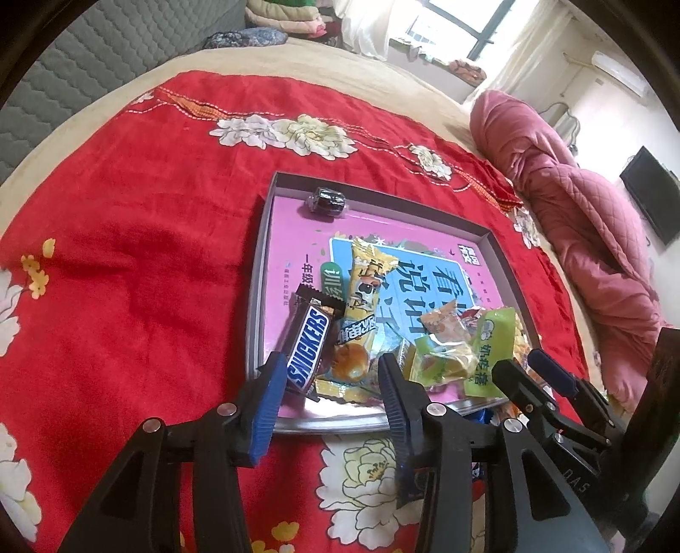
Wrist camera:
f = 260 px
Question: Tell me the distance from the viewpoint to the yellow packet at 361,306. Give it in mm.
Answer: Close to 173 mm.

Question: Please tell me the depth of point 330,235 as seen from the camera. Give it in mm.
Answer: It's 250 mm away.

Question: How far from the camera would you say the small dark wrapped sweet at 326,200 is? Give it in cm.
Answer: It's about 24.1 cm away.

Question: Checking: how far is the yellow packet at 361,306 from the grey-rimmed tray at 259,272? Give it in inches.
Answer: My estimate is 3.0 in.

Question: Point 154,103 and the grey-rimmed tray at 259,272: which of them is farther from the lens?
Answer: Point 154,103 is the farther one.

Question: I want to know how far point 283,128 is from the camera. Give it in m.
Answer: I'd estimate 0.324 m.

